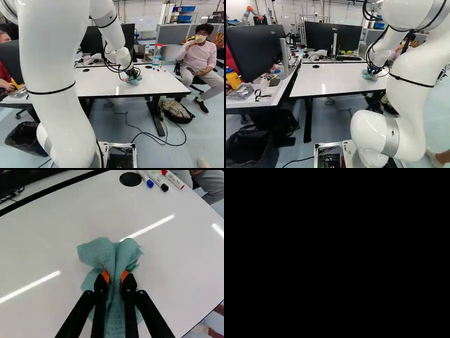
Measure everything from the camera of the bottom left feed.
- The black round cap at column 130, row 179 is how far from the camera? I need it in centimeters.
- 33.6 centimeters
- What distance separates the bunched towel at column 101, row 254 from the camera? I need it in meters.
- 0.144 meters
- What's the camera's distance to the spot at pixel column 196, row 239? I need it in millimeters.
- 255 millimeters
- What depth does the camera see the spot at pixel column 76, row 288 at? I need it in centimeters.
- 21.6 centimeters
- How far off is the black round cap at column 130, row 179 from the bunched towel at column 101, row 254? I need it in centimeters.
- 37.8 centimeters
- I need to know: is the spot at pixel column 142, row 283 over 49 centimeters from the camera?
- Nope
